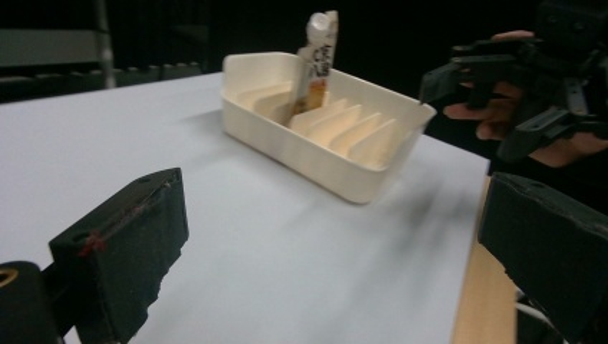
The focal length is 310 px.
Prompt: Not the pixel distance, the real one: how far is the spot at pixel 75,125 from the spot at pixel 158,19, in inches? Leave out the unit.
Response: 87.9

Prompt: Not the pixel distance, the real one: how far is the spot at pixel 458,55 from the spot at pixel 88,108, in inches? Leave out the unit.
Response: 16.7

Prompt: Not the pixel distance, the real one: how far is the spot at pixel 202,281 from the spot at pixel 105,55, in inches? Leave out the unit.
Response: 69.1

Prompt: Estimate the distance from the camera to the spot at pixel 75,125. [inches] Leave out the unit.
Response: 13.7

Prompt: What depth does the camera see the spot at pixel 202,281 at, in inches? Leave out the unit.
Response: 8.5

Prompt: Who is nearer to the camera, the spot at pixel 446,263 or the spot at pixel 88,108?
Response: spot at pixel 446,263

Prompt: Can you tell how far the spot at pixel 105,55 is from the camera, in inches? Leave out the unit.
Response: 61.0

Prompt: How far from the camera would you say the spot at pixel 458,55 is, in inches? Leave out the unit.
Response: 10.9

